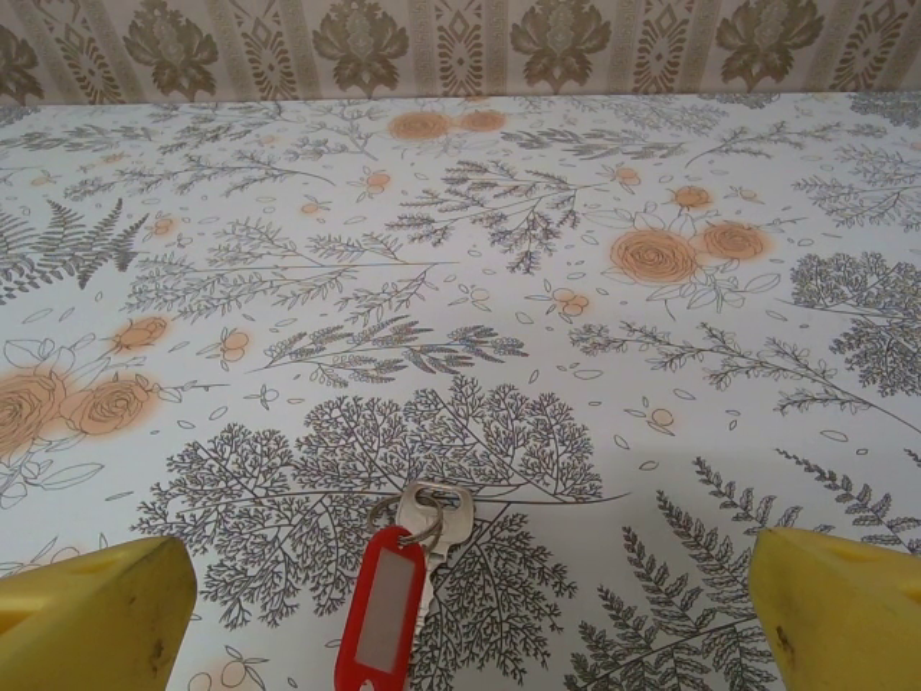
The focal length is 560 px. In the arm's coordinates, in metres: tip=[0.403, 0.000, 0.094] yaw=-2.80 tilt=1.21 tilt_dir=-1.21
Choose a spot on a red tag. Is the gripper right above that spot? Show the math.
Red tag: pixel (371, 662)
Where the gripper would land: (484, 682)
Offset right in the picture ≈ -0.029 m
Offset up in the picture ≈ 0.003 m
Picture right, in the arm's axes = (cos(yaw), sin(yaw)) = (cos(-2.80), sin(-2.80)) = (-0.942, -0.335)
Picture up, in the arm's axes = (-sin(yaw), cos(yaw)) = (0.335, -0.942)
Move = offset right * picture right + offset up * picture up = -0.029 * (-0.942, -0.335) + 0.003 * (0.335, -0.942) = (0.028, 0.007) m
Goal = tip + move = (0.403, 0.000) + (0.028, 0.007) = (0.431, 0.007) m
Distance to move = sqrt(0.028^2 + 0.007^2) = 0.029 m
Lined up (within 0.02 m)? 0.029 >= 0.02, so no
